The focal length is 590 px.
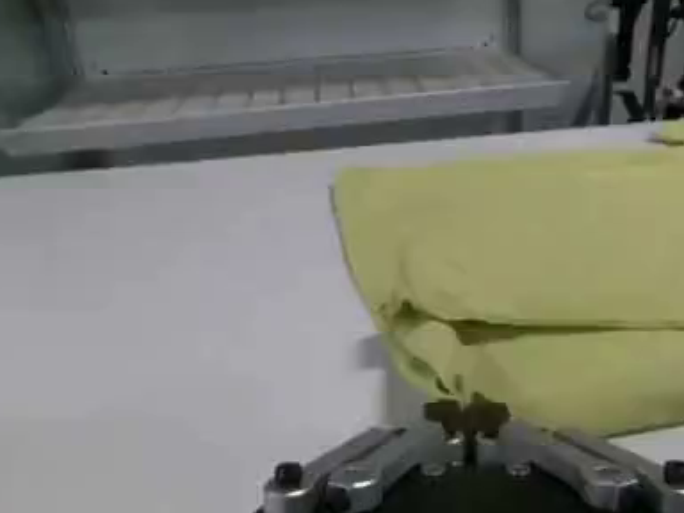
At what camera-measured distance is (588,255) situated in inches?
12.25

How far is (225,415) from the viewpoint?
23.9 cm

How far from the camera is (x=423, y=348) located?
24.4cm

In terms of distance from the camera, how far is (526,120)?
1.21 m

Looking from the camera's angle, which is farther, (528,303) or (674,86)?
(674,86)

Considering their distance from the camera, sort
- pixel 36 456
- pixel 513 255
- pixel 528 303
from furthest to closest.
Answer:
pixel 513 255 → pixel 528 303 → pixel 36 456

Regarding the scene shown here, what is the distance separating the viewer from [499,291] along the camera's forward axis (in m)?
0.29

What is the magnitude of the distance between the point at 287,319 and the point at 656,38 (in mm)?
1039

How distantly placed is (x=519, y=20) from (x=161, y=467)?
1213 mm

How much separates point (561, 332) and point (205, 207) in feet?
0.92

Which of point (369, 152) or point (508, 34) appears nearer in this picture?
point (369, 152)

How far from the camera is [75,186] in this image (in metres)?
0.51

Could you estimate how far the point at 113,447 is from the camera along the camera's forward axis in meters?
0.23

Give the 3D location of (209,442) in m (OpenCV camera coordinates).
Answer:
(-0.048, 0.069, 0.227)

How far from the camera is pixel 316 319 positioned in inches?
11.54

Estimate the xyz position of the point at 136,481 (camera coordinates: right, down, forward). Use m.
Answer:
(-0.070, 0.078, 0.214)

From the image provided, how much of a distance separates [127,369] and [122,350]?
0.02 meters

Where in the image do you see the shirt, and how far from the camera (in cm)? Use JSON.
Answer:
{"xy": [677, 269], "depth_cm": 28.6}
